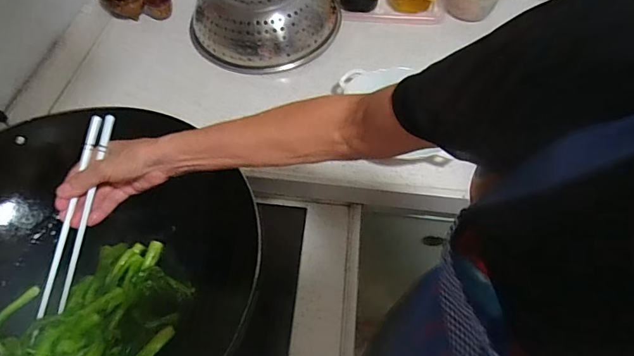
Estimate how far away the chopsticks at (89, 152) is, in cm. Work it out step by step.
Opposite edges: (101, 117), (45, 315)
Physical span ≈ 22.6 cm
Span in pixels = √((101 − 45)² + (315 − 117)²) = 206 px
Focal length ≈ 430 px
Distance = focal length × physical span ÷ span in pixels = 430 × 22.6 ÷ 206 = 47.2 cm
